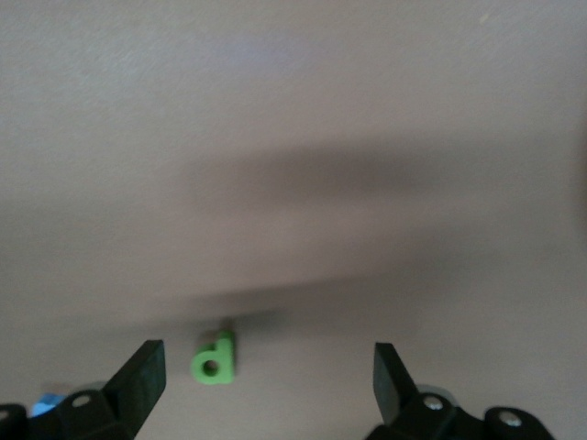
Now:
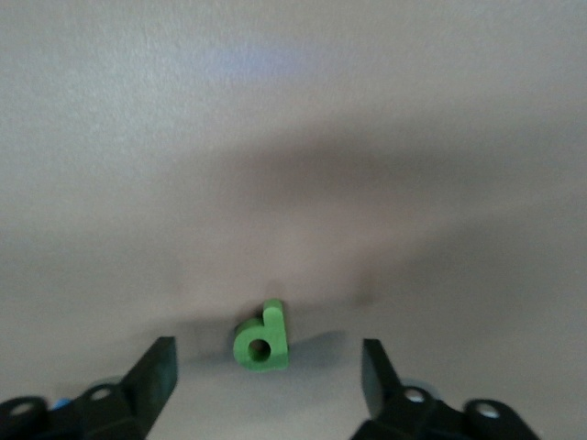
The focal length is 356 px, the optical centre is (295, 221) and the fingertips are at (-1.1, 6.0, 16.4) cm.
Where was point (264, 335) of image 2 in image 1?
[215, 357]
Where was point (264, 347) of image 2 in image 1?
[215, 366]
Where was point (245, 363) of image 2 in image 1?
[198, 376]
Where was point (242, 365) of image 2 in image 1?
[195, 377]
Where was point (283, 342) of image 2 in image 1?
[230, 363]
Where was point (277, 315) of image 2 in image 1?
[227, 343]
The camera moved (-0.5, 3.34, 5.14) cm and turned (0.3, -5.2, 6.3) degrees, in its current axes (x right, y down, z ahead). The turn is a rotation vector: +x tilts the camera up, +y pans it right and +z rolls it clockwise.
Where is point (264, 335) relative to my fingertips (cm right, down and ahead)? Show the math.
Match in image 1: (215, 357)
Lens distortion: small
Corrected for the turn = (215, 357) rotated by (-0.3, 5.2, -6.3) degrees = (263, 363)
Shift in y = 363 - 335 = 28 px
Pixels from centre = 363 - 221 = 142 px
Depth = (focal length * move down - pixels from centre * move ahead) / shift = (356 * 3.34 - 142 * 5.14) / 28 = (1189.04 - 729.88) / 28 = 459.16 / 28 = 16.4 cm
Right of the camera = (x - centre x) * depth / focal length = (264 - 295) * 16.4 / 356 = -1.4 cm
Down from the camera = (y - centre y) * depth / focal length = (335 - 221) * 16.4 / 356 = 5.3 cm
From the fingertips = (right, down, depth) - fingertips = (-1.4, 5.3, 16.4) - (-1.1, 6.0, 16.4) = (-0.3, -0.7, 0.0) cm
Is that point where the fingertips would close? yes
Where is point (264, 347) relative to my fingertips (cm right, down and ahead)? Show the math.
Match in image 1: (215, 366)
Lens distortion: small, but the shift is too small to rely on once the turn is undone
Depth: about 16.6 cm
Right of the camera = (x - centre x) * depth / focal length = (264 - 295) * 16.6 / 356 = -1.4 cm
Down from the camera = (y - centre y) * depth / focal length = (347 - 221) * 16.6 / 356 = 5.9 cm
From the fingertips = (right, down, depth) - fingertips = (-1.4, 5.9, 16.6) - (-1.1, 6.0, 16.4) = (-0.3, -0.1, 0.2) cm
Is that point where the fingertips would close? yes
